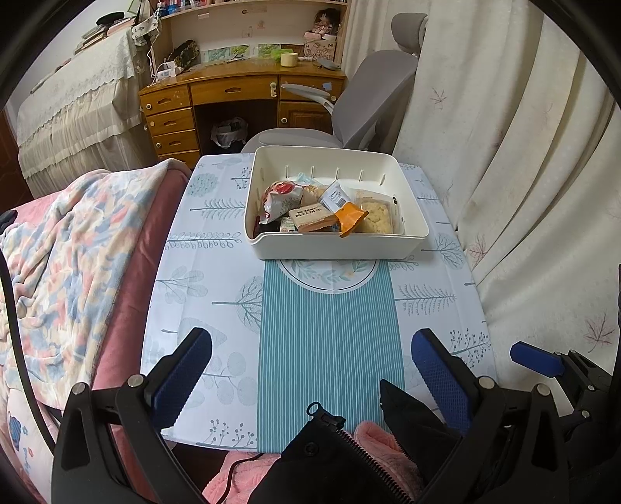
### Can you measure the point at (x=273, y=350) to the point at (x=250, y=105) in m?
1.702

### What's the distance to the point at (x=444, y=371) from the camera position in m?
0.075

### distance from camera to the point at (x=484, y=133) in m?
0.337

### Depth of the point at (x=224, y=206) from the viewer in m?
0.483

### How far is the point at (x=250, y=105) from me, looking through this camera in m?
1.412

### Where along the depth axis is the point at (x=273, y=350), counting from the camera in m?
0.344

